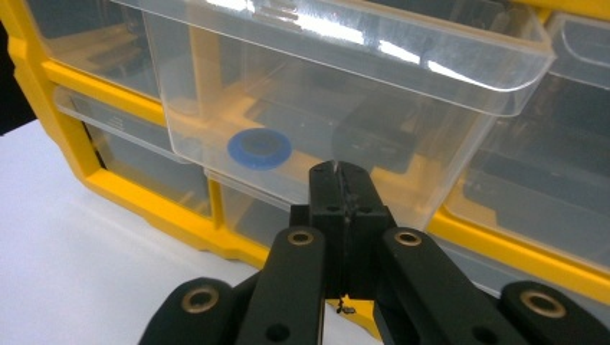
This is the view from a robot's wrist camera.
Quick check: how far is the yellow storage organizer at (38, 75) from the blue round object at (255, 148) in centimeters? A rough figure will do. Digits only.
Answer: 16
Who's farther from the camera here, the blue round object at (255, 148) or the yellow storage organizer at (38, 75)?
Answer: yellow storage organizer
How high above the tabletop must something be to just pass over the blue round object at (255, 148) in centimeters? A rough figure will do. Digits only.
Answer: 13
